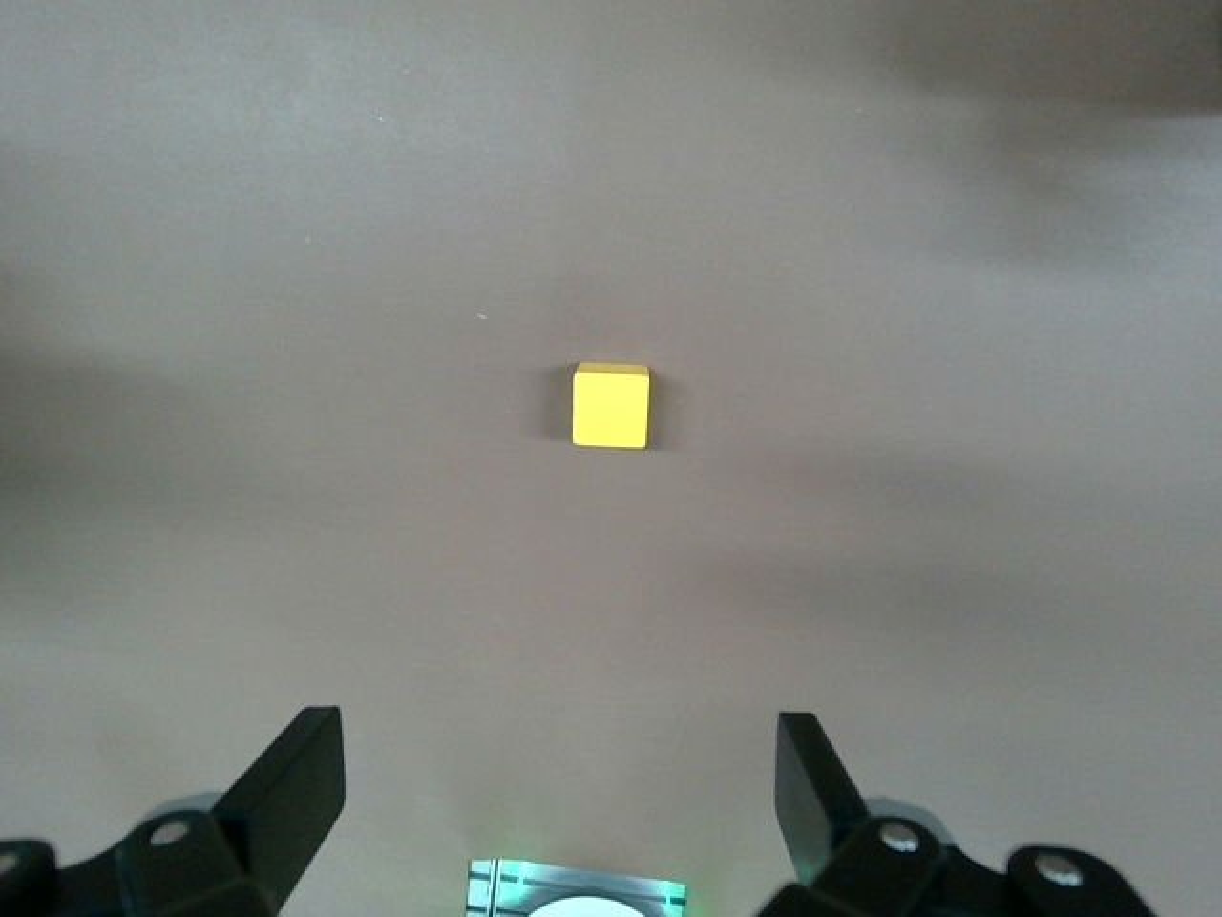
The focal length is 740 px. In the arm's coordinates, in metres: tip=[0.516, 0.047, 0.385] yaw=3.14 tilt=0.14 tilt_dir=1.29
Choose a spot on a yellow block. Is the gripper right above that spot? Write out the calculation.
Yellow block: pixel (608, 390)
Going straight down, the gripper lands at: (613, 422)
Error right in the image ≈ -0.003 m
Error up in the image ≈ 0.022 m
Image right, in the arm's axes = (cos(yaw), sin(yaw)) = (cos(3.14), sin(3.14)) = (-1.000, 0.002)
Image up, in the arm's axes = (-sin(yaw), cos(yaw)) = (-0.002, -1.000)
Move = error right · image right + error up · image up = -0.003 · (-1.000, 0.002) + 0.022 · (-0.002, -1.000) = (0.003, -0.022) m
Target = tip + move = (0.516, 0.047) + (0.003, -0.022) = (0.519, 0.025) m
Distance to move = √(0.003² + (-0.022)²) = 0.022 m
Lined up (within 0.02 m)? 0.022 ≥ 0.02, so no
